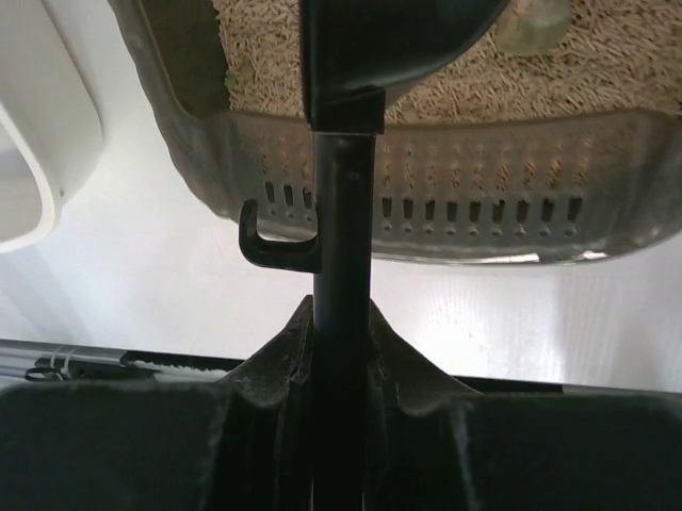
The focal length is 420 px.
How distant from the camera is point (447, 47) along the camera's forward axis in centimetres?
7.3

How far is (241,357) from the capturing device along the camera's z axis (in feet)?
1.42

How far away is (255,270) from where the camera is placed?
0.35m

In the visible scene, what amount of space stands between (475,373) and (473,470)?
0.33 meters

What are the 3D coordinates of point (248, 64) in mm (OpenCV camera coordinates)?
(-54, -107, 232)

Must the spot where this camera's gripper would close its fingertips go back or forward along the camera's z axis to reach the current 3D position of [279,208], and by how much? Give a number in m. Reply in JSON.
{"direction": "forward", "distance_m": 0.066}

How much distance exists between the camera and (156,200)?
33.5 centimetres

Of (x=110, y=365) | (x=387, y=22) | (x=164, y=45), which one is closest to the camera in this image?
(x=387, y=22)

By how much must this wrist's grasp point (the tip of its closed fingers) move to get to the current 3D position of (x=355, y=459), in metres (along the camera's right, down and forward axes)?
(0.004, 0.031, -0.053)

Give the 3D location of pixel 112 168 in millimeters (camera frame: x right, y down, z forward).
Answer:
(-184, -69, 328)

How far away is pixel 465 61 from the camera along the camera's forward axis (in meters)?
0.21

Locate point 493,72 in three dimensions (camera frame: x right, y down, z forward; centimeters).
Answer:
(7.5, -9.2, 20.8)

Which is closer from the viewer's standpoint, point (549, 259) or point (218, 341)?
point (549, 259)

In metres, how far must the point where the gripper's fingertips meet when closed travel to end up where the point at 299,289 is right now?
0.20

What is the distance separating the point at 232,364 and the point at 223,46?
321 millimetres

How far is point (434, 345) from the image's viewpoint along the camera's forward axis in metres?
0.34

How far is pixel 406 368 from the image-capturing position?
0.09m

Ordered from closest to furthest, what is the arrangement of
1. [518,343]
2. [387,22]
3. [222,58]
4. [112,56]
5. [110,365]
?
1. [387,22]
2. [222,58]
3. [112,56]
4. [518,343]
5. [110,365]

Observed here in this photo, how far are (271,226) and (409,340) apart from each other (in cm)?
17.9

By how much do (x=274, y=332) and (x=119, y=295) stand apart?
17.2 centimetres

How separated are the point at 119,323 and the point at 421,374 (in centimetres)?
45.7

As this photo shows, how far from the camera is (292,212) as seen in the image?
0.704 ft

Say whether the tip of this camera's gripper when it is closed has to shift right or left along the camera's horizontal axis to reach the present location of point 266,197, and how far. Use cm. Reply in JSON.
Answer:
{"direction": "left", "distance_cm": 3.8}

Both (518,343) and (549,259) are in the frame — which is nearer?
(549,259)

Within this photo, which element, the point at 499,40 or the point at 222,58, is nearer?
the point at 499,40

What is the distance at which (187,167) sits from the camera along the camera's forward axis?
0.20 metres

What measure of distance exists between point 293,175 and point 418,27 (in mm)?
139
